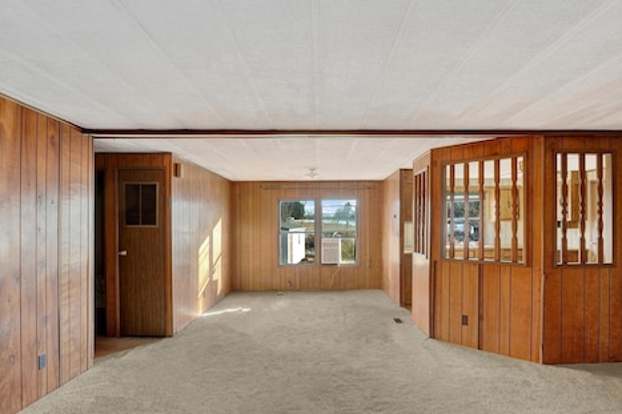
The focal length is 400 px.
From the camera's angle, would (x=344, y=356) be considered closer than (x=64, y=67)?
No

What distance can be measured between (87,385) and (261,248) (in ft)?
16.3

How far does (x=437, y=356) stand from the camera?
3.90 metres

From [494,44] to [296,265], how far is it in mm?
6628

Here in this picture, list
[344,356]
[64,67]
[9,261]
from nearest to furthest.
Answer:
[64,67] → [9,261] → [344,356]

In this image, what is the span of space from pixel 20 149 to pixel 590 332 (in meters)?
5.16

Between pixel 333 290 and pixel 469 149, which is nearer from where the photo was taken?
pixel 469 149

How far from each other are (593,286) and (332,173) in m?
4.34

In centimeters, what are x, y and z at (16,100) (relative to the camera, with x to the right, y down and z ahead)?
(-207, -74, 294)

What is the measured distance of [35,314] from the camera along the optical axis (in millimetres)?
3108

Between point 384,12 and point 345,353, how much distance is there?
3308 mm

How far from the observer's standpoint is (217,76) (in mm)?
2431

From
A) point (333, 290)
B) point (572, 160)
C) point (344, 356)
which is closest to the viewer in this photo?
point (344, 356)

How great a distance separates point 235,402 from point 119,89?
2.34 metres

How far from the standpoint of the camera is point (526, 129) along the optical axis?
3.70 m

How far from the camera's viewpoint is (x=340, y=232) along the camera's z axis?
27.0 ft

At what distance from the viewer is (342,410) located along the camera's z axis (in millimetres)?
2736

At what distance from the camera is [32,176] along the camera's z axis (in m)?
3.15

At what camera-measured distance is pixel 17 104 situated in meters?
2.99

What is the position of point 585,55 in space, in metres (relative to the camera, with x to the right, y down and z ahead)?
(1.42, -0.78, 2.05)

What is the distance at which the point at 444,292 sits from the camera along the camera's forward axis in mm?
4469

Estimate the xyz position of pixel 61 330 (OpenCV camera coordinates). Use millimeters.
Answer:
(-2127, 1068, 3423)

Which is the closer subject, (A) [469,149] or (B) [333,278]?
(A) [469,149]
